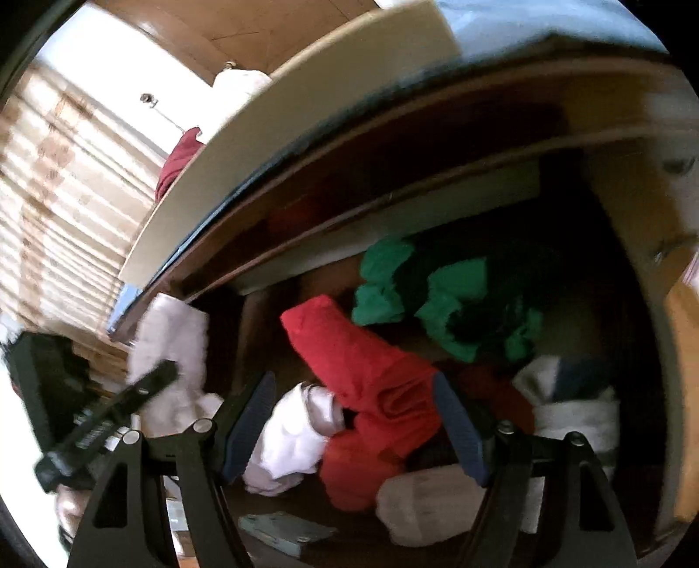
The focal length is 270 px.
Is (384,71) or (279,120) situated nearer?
(384,71)

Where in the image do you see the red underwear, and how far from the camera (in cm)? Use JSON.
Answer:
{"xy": [371, 375], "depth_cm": 15.9}

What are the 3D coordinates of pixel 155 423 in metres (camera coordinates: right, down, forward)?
(-0.159, 0.098, 0.159)

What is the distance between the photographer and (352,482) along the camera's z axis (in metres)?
0.143

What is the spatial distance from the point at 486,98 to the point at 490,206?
0.136 metres

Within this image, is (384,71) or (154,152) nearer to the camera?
(384,71)

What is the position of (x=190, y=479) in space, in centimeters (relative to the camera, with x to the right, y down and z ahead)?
(-4.3, 4.7, 5.0)

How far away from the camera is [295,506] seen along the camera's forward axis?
0.183m

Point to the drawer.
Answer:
(629,331)

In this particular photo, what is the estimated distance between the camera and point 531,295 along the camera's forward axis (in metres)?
0.139

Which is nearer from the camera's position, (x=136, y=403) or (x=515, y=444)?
(x=515, y=444)

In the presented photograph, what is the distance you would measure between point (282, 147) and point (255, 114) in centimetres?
2.1

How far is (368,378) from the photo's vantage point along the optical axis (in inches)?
6.25

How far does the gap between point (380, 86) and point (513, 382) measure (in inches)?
6.28

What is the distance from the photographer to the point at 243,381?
11.86 inches

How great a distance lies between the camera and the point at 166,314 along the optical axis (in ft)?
0.657

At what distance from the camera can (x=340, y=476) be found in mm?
146

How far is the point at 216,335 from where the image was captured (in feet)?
1.052

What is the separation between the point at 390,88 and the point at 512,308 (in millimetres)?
129
